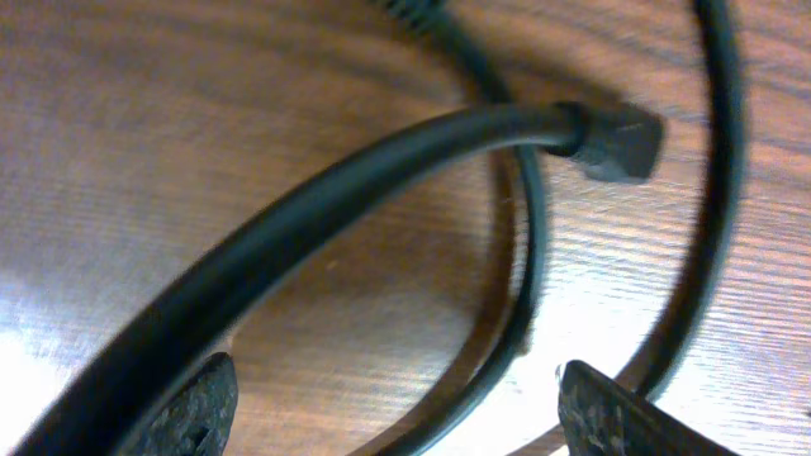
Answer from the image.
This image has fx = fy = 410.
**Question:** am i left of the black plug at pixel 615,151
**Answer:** Yep.

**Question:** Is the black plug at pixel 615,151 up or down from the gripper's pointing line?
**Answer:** Up.

